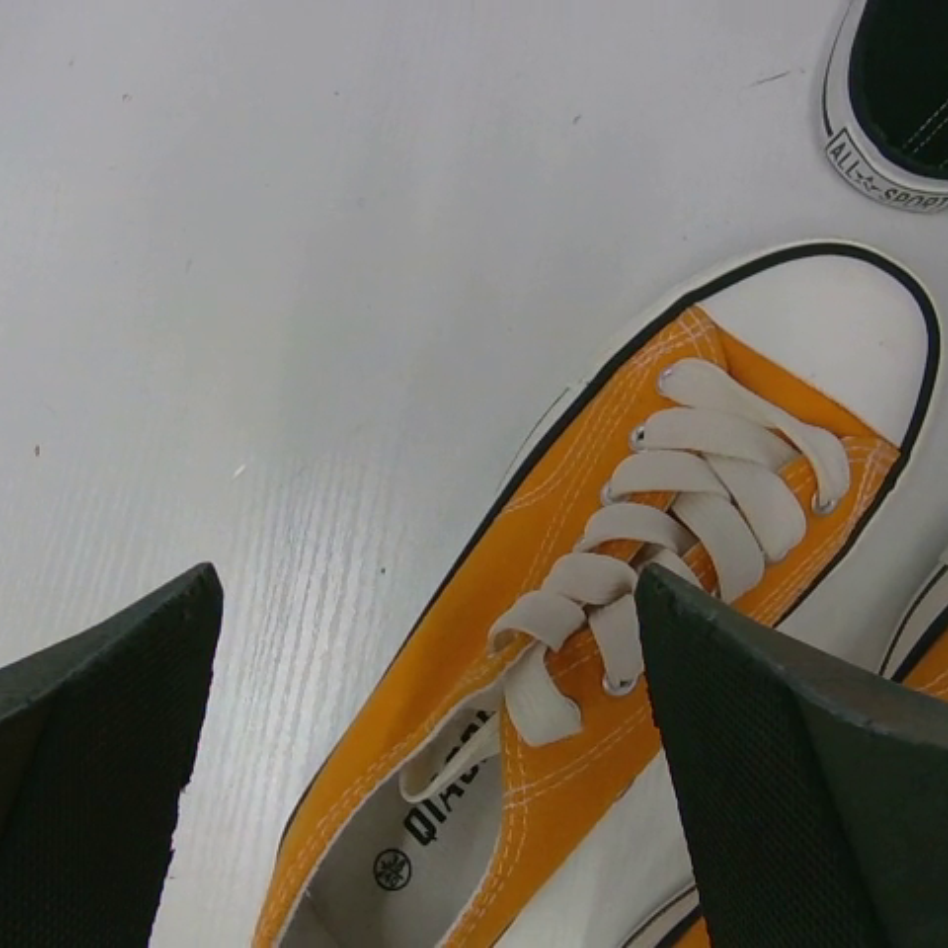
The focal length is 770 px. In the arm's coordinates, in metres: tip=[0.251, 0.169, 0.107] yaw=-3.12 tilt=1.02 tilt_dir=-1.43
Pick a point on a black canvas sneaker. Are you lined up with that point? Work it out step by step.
Black canvas sneaker: pixel (945, 89)
Going straight down, the gripper lands at: (468, 585)
Error right in the picture: about 0.120 m
Error up in the picture: about 0.115 m
Picture right, in the arm's axes = (cos(yaw), sin(yaw)) = (cos(-3.12), sin(-3.12)) = (-1.000, -0.022)
Picture up, in the arm's axes = (-sin(yaw), cos(yaw)) = (0.022, -1.000)
Move = error right * picture right + error up * picture up = 0.120 * (-1.000, -0.022) + 0.115 * (0.022, -1.000) = (-0.117, -0.118) m
Target = tip + move = (0.251, 0.169) + (-0.117, -0.118) = (0.134, 0.051) m
Distance to move = sqrt((-0.117)^2 + (-0.118)^2) = 0.166 m
Lined up (within 0.02 m)? 0.166 >= 0.02, so no
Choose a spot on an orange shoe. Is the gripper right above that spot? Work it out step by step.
Orange shoe: pixel (480, 800)
Going straight down, the gripper lands at: (468, 585)
Error right in the picture: about -0.001 m
Error up in the picture: about -0.061 m
Picture right, in the arm's axes = (cos(yaw), sin(yaw)) = (cos(-3.12), sin(-3.12)) = (-1.000, -0.022)
Picture up, in the arm's axes = (-sin(yaw), cos(yaw)) = (0.022, -1.000)
Move = error right * picture right + error up * picture up = -0.001 * (-1.000, -0.022) + (-0.061) * (0.022, -1.000) = (0.000, 0.061) m
Target = tip + move = (0.251, 0.169) + (0.000, 0.061) = (0.251, 0.230) m
Distance to move = sqrt(0.000^2 + 0.061^2) = 0.061 m
Lined up (within 0.02 m)? 0.061 >= 0.02, so no
